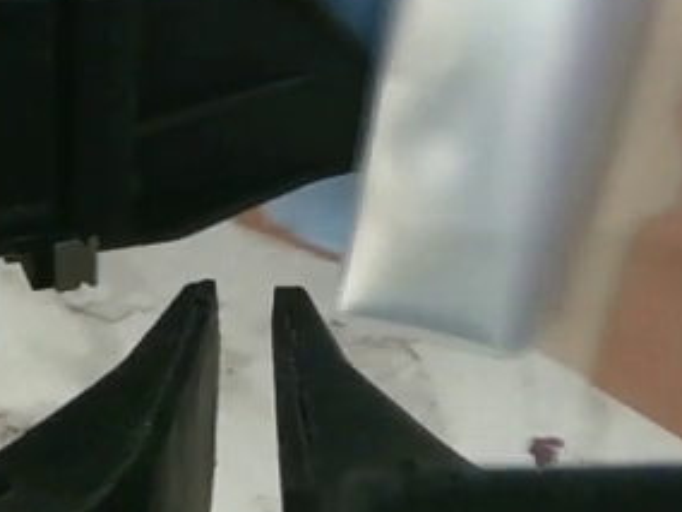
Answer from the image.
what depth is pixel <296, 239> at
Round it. about 25 centimetres
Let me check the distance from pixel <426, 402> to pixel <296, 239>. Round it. about 5 centimetres
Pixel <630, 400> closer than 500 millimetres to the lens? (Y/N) Y
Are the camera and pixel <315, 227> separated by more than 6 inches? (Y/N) Y
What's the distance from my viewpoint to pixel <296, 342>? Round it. about 12 centimetres
